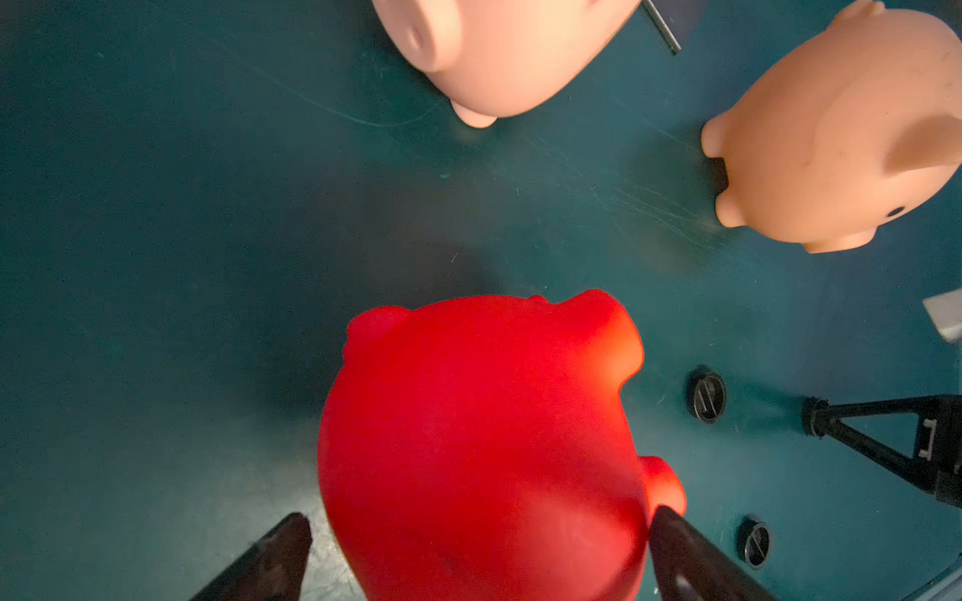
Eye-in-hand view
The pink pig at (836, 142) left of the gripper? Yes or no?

no

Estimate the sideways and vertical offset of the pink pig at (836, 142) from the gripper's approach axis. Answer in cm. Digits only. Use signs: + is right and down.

18.6, -8.2

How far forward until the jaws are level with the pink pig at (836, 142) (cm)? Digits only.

12.9

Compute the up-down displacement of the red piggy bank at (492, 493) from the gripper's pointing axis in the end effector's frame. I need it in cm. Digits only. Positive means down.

-1.9

